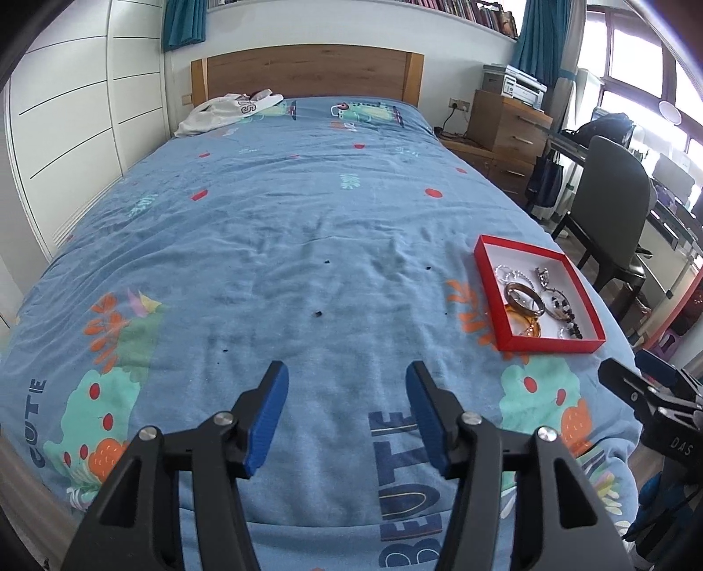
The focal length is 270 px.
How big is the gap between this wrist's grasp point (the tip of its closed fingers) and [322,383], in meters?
0.147

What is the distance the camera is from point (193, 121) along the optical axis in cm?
109.0

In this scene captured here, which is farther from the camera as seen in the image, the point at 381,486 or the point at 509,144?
the point at 509,144

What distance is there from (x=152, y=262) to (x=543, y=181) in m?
1.981

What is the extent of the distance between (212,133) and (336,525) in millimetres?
1446

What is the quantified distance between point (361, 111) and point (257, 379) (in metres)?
1.412

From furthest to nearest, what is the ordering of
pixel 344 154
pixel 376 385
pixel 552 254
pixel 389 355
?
1. pixel 344 154
2. pixel 552 254
3. pixel 389 355
4. pixel 376 385

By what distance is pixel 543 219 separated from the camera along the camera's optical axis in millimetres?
1627

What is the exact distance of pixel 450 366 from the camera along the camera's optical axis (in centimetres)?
28.3

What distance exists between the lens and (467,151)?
145.2cm

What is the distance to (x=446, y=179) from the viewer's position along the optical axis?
2.248 ft

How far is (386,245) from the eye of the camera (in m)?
0.420

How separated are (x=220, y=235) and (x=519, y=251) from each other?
53.2cm

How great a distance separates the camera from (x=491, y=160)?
148.5 cm

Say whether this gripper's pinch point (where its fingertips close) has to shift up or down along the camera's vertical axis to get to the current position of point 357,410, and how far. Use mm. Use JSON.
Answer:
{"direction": "down", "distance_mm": 78}

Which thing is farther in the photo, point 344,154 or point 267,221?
point 344,154

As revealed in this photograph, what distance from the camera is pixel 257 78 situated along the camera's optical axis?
1275 millimetres

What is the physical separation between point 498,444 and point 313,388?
0.221 m

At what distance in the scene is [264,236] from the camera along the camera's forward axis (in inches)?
16.36

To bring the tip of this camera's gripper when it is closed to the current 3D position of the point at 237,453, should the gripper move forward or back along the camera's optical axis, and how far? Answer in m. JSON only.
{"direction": "back", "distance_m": 0.066}

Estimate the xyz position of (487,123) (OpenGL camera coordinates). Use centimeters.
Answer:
(96.9, 119.7, -141.3)

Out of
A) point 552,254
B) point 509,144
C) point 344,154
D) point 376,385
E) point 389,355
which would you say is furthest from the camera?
point 509,144

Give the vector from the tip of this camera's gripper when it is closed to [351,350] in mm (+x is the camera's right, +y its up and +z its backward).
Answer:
(4, -26, -161)

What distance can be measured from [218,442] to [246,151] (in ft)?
3.042

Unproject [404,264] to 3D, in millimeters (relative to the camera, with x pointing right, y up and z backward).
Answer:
(83, 45, -390)

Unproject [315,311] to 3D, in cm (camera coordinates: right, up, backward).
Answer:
(-3.9, -2.0, -32.5)
